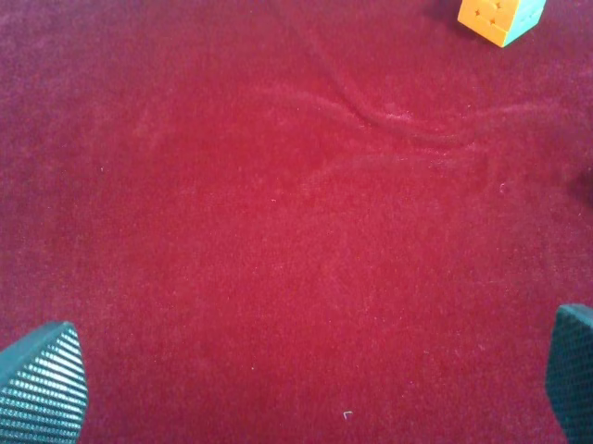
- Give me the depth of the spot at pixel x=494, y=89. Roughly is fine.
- Close to 20 in.
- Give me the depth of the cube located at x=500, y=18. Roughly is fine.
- Close to 21 in.
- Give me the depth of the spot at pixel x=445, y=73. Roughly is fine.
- Close to 21 in.
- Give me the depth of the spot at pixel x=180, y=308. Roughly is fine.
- Close to 15 in.
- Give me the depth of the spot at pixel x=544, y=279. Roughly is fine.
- Close to 16 in.
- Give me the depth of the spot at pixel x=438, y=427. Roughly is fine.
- Close to 14 in.
